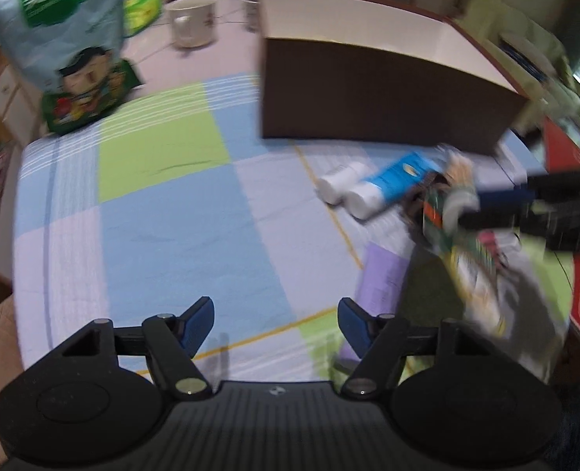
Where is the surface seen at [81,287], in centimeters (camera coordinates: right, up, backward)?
(-18.5, -4.8, -20.8)

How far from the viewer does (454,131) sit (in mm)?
307

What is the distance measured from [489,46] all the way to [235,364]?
7.115 ft

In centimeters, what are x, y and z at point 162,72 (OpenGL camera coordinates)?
(-19.6, 25.5, -37.1)

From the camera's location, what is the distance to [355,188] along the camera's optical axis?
0.26 meters

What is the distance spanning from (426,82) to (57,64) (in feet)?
1.33

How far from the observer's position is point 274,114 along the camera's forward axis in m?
0.28

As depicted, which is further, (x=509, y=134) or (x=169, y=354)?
(x=509, y=134)

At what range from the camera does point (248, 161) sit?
0.29m

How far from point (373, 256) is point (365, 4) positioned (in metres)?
0.41

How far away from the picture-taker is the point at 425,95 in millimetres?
260

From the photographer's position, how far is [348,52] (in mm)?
216

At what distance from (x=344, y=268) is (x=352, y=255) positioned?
0.01 meters

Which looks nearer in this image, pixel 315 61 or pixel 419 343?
pixel 419 343

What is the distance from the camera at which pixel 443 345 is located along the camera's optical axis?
0.07 meters

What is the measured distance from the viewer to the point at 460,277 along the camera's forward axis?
168 millimetres

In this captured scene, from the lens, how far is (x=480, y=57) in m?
0.32

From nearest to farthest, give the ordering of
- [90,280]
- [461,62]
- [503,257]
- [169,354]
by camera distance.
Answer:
[169,354], [90,280], [503,257], [461,62]

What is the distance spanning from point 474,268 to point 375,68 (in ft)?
0.64

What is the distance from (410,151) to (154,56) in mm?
444

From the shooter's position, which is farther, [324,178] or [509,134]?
[509,134]

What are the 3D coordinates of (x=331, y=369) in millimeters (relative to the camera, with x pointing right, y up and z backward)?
(32, -102, -203)

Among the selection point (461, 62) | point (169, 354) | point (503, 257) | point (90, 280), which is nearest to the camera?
point (169, 354)
